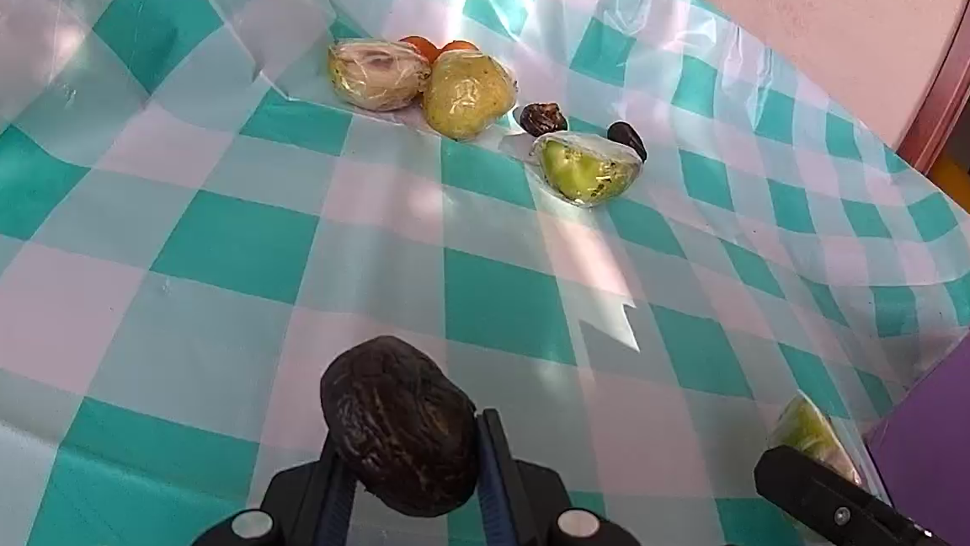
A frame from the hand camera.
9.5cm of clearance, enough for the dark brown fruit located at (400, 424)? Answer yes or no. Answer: yes
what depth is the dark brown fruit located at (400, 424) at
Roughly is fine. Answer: 10cm or so.
